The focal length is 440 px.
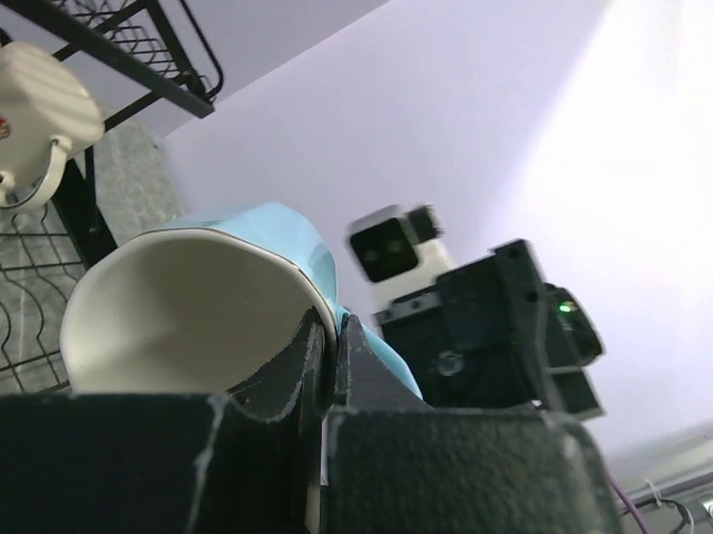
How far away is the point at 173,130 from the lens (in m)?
0.935

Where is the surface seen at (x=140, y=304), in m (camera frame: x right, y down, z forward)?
(-0.075, 0.012, 0.153)

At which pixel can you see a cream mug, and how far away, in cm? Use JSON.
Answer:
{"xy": [33, 106], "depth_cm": 37.8}

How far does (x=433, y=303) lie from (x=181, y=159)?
82.7cm

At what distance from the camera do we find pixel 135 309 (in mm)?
152

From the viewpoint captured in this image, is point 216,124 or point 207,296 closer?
point 207,296

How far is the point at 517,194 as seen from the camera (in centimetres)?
80.3

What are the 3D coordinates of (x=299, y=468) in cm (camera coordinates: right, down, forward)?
(-0.8, 2.9, 6.4)

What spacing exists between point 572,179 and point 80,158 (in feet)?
2.523

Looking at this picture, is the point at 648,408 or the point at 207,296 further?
the point at 648,408

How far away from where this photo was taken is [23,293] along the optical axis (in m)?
0.438

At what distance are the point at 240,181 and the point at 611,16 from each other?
0.765 m

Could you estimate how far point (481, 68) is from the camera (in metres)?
0.820

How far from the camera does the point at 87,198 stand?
0.495 m

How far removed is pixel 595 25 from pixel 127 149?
2.861 feet

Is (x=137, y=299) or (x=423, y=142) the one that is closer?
(x=137, y=299)

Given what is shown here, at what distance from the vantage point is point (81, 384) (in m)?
0.137

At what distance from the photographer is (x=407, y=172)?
2.762 feet
